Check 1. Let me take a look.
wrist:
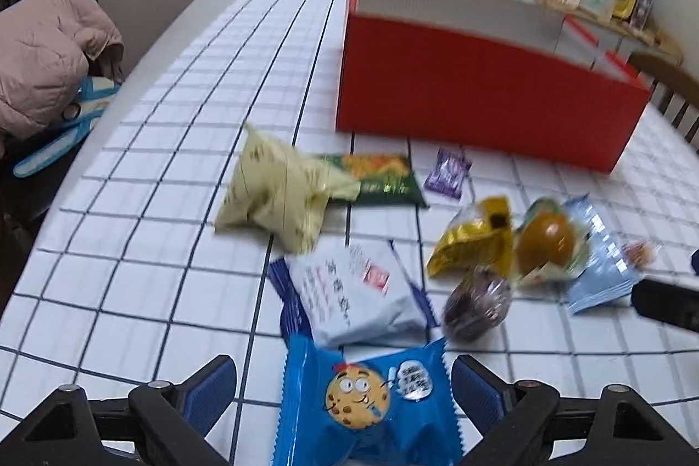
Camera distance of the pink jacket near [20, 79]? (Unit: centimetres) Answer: Roughly 61.9 cm.
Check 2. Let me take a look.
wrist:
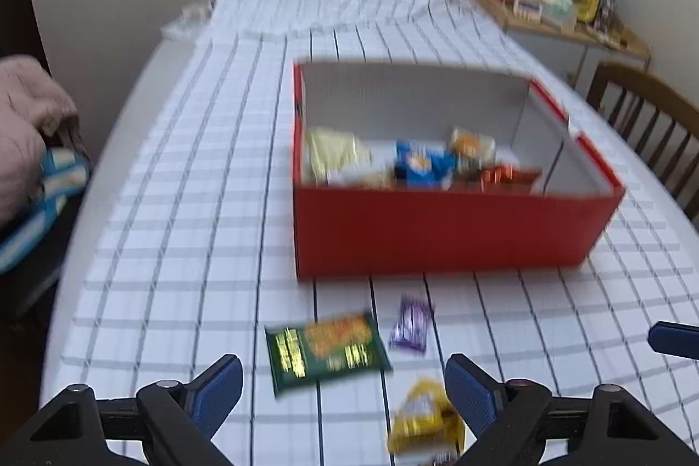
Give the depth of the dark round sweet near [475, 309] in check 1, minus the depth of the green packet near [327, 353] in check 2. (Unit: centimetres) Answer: -9.0 cm.
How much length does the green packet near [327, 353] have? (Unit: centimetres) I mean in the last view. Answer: Roughly 8.4 cm.
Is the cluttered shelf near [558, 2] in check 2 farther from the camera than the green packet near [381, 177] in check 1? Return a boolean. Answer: True
